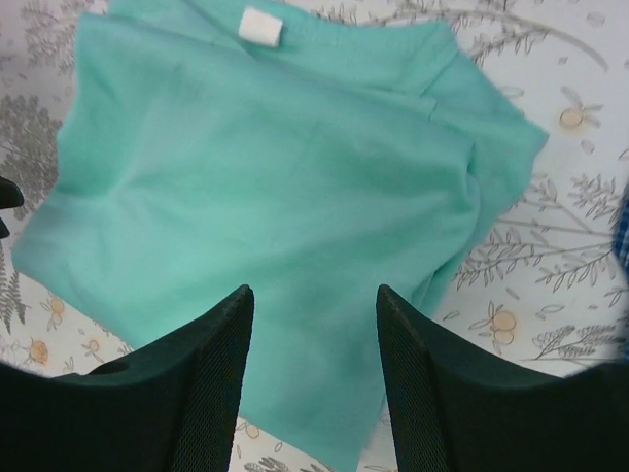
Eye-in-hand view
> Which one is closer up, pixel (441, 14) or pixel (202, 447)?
Pixel (202, 447)
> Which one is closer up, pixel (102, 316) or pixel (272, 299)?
Pixel (272, 299)
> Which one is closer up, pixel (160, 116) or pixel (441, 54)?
Pixel (441, 54)
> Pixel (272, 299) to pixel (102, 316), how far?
107 mm
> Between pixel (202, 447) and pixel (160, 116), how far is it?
181 mm
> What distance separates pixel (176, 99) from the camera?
210 mm
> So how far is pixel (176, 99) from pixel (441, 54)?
132 mm
